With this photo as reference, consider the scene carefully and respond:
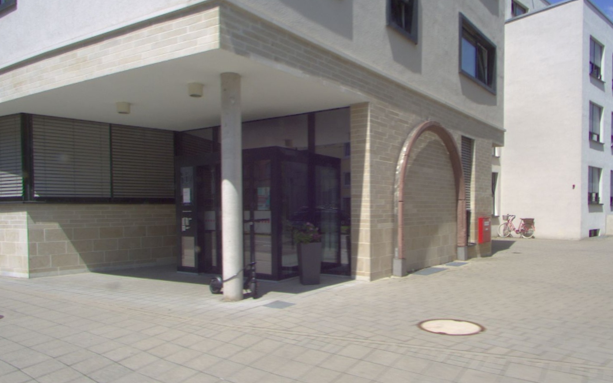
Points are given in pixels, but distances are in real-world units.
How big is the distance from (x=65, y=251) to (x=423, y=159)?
8.31 meters

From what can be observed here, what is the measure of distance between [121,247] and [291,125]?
4.97 metres

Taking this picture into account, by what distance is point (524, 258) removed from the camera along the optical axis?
12768 mm

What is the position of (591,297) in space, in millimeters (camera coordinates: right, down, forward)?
(4593, 1633, 6632)

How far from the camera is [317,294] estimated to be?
690cm

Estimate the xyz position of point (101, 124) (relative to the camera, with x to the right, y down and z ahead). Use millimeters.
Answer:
(-4748, -1477, 10451)

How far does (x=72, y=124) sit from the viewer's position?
10.1 meters

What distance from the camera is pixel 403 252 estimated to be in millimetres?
8706

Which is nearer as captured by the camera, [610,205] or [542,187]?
[542,187]

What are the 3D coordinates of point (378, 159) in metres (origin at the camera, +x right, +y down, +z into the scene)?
(1.42, -0.60, 8.44)

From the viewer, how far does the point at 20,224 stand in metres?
9.52

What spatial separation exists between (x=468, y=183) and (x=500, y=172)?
453 inches

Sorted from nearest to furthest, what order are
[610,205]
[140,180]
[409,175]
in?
[409,175]
[140,180]
[610,205]

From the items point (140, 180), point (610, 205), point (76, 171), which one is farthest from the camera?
point (610, 205)

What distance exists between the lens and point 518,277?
8.64 meters

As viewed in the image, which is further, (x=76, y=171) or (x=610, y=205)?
(x=610, y=205)

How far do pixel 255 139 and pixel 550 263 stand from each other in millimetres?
8931

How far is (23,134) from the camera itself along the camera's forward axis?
31.5 feet

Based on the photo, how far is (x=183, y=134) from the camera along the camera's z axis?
11.8 m

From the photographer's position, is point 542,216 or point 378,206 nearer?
point 378,206

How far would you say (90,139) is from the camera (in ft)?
33.9

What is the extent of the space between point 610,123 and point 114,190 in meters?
23.9

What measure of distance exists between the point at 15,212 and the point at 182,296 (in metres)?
5.22
